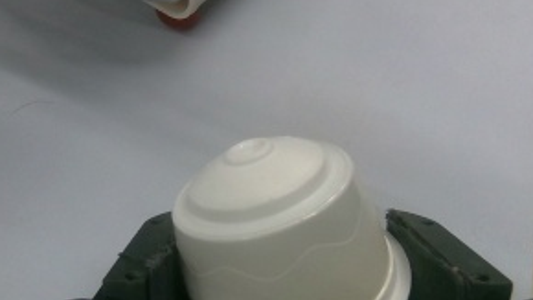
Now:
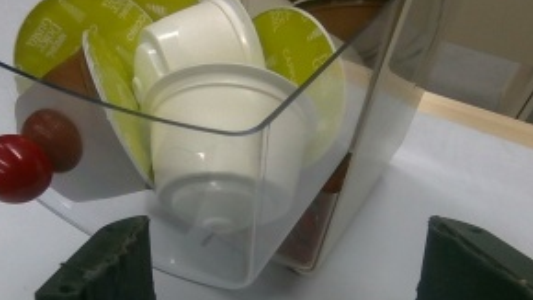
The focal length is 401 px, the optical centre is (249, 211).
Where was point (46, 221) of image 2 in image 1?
out of view
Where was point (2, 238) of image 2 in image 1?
out of view
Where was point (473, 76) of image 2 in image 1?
out of view
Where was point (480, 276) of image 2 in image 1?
on the gripper
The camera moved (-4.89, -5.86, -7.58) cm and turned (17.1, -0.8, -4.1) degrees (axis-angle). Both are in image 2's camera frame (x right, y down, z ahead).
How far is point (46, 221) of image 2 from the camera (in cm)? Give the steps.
Match in image 1: out of view, so can't triangulate
Estimated depth ≈ 25.5 cm
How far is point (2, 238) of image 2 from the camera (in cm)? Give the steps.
Match in image 1: out of view, so can't triangulate
Estimated depth ≈ 24.3 cm
